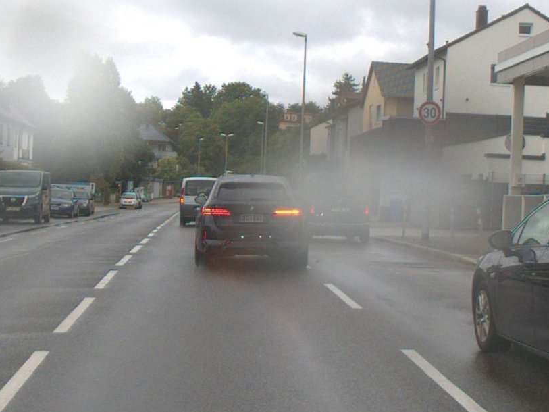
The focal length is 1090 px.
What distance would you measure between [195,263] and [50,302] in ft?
21.0

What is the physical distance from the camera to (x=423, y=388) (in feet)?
25.8

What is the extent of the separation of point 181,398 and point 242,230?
9.96 meters

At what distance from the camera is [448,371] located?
8.43 m

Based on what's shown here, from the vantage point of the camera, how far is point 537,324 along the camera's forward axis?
8387mm

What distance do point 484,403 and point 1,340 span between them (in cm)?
448

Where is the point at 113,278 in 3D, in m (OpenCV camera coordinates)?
(-2.30, 0.98, 15.47)

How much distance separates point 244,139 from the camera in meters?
17.2

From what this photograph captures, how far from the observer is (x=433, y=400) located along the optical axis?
7.41 m

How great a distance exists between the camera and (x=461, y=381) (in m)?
8.08

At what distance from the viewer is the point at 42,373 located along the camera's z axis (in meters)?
8.00

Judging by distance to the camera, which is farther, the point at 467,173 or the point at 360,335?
the point at 467,173

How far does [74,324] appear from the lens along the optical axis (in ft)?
35.3

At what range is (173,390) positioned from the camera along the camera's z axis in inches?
299

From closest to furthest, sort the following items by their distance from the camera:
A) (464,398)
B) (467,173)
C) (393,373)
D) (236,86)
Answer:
(464,398), (393,373), (236,86), (467,173)

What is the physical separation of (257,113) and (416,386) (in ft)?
31.5

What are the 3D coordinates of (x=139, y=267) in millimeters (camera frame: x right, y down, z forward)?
(-2176, 932, 17500)

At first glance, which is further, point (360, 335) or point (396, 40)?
point (396, 40)

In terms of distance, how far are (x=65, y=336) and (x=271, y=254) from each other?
777 cm

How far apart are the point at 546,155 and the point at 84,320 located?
3246 cm

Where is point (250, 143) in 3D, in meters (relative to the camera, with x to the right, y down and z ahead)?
(-0.39, -0.94, 17.17)

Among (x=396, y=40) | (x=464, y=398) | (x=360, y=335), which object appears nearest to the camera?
(x=464, y=398)

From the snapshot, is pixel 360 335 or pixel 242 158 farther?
pixel 242 158
